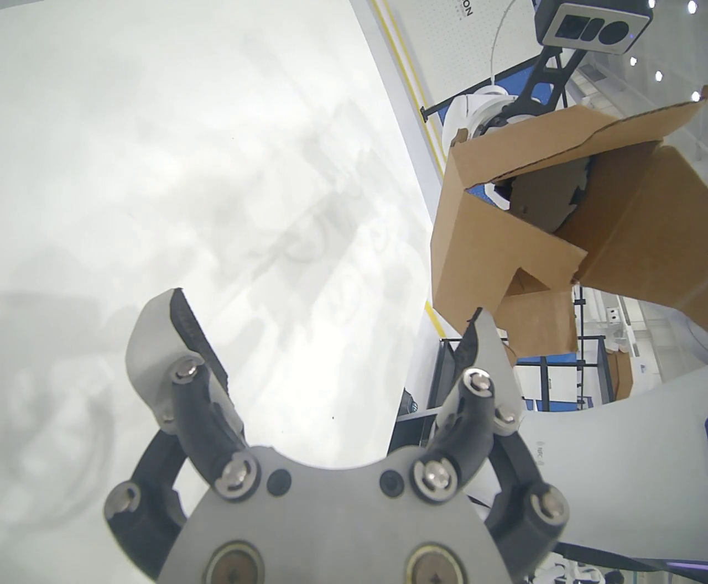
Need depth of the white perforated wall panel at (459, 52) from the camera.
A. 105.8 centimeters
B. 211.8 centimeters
B
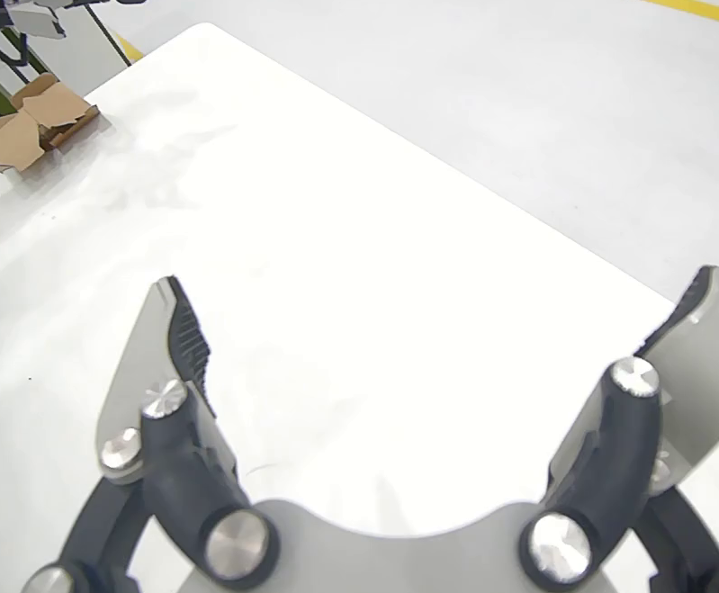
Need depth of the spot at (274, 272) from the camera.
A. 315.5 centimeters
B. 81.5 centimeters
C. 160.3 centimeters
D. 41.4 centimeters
D
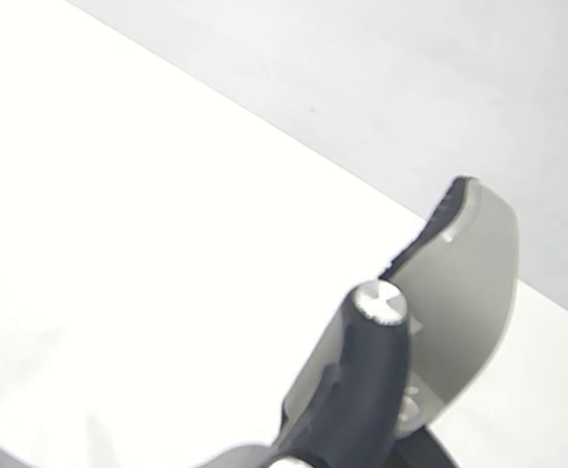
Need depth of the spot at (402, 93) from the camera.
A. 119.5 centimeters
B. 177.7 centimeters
A
